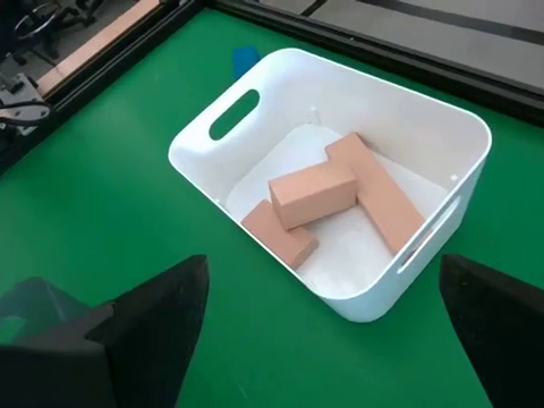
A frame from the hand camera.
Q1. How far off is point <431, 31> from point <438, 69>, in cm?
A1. approx. 155.3 cm

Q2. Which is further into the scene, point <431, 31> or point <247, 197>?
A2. point <431, 31>

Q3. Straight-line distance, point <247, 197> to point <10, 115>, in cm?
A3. approx. 39.1 cm

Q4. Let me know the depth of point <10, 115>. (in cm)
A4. approx. 50.5 cm

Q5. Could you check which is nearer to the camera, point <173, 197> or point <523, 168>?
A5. point <523, 168>

